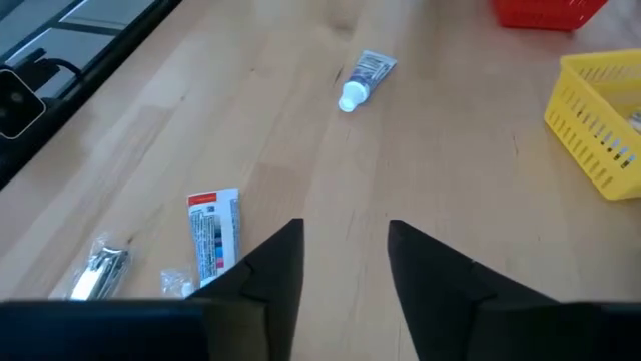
Please estimate how far the red-and-white sachet at (213, 241) lies from the white mini tube at (363, 77).
0.192 m.
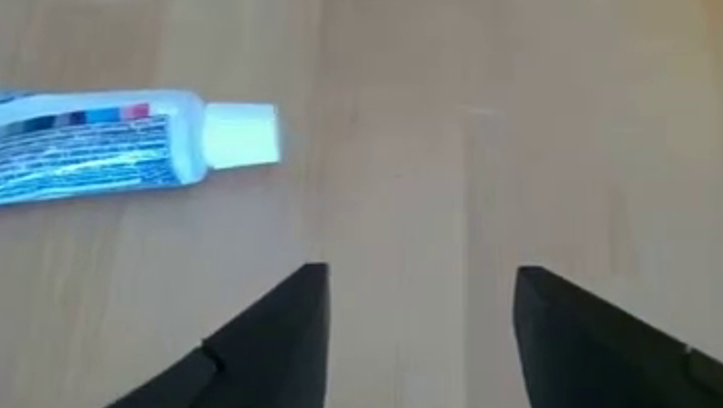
Please estimate how far the surface at (116, 151) lies from the white cap at (240, 135).
0.031 m.
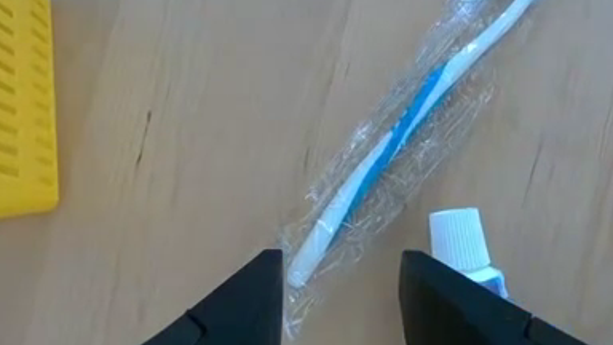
Please estimate how far the surface at (565, 289) lies from the wrapped toothbrush at (439, 91).
0.076 m.
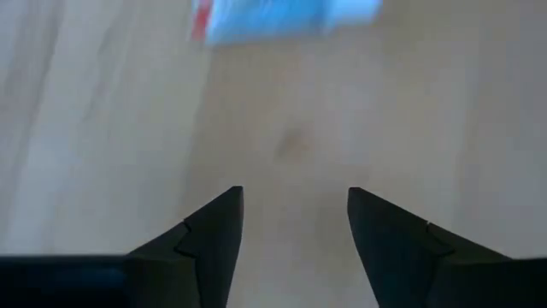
Please estimate how far the tube at (282, 18) lies from the surface at (441, 68).
0.094 m.
